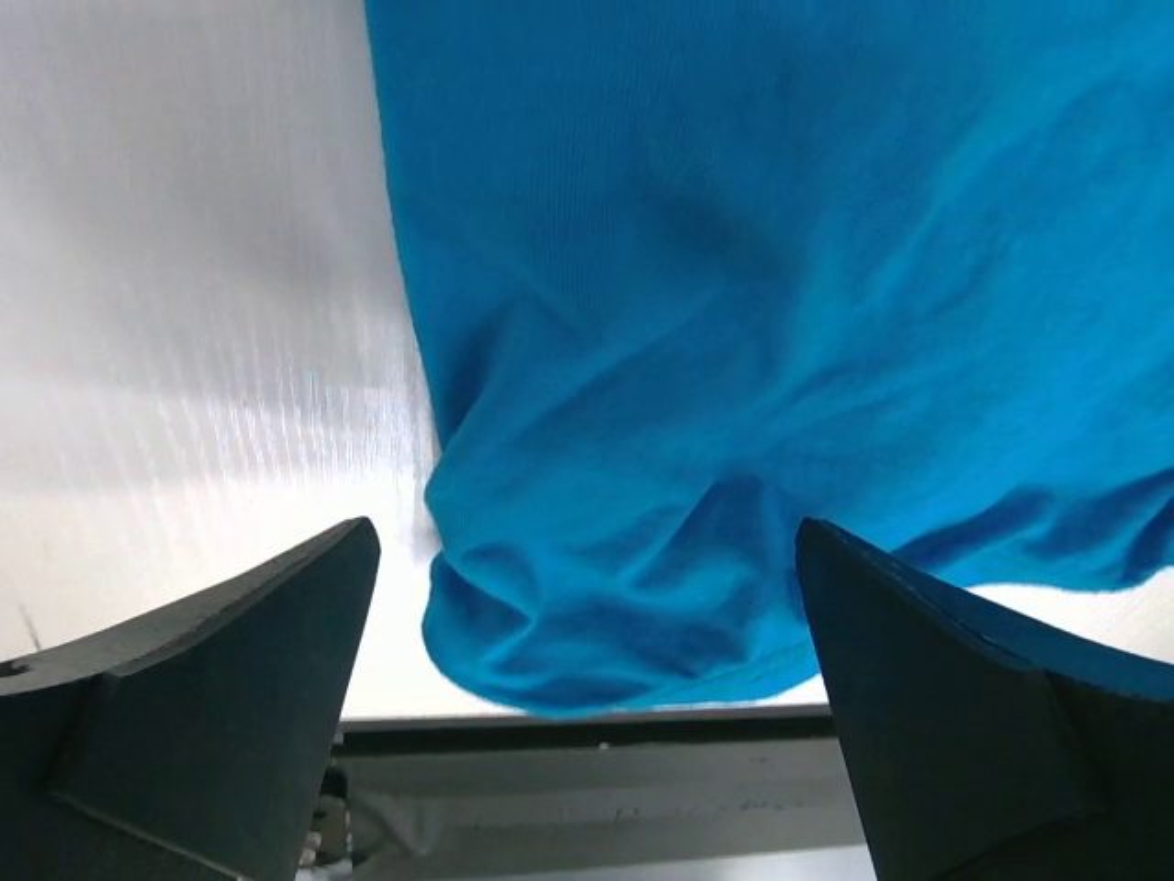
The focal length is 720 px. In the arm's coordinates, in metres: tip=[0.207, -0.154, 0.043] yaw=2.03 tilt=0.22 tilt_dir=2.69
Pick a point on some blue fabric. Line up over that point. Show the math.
Blue fabric: at (756, 267)
Where the gripper would land: (568, 526)
Offset right in the image ≈ 0.033 m
Offset up in the image ≈ 0.057 m
Image right, in the arm's axes = (cos(yaw), sin(yaw)) = (cos(2.03), sin(2.03)) = (-0.443, 0.896)
Image up, in the arm's axes = (-sin(yaw), cos(yaw)) = (-0.896, -0.443)
Move = offset right × image right + offset up × image up = 0.033 × (-0.443, 0.896) + 0.057 × (-0.896, -0.443) = (-0.066, 0.004) m
Goal = tip + move = (0.207, -0.154) + (-0.066, 0.004) = (0.141, -0.150) m
Length of the move = √((-0.066)² + 0.004²) = 0.066 m
Lined up already (within 0.02 m)? 0.066 ≥ 0.02, so no
